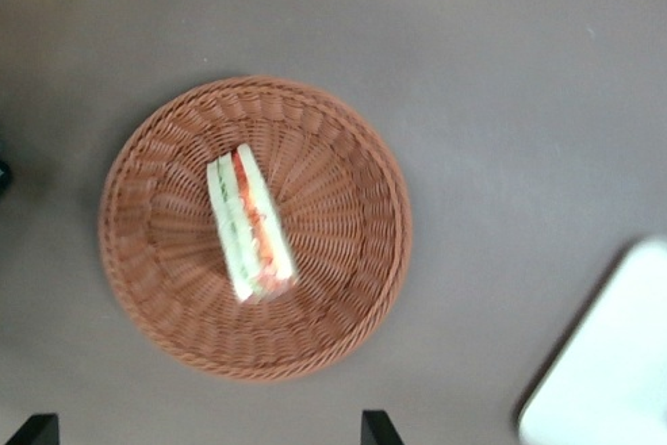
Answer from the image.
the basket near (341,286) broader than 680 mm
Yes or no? No
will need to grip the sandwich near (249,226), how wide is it 54 mm
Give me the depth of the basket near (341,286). 547 mm
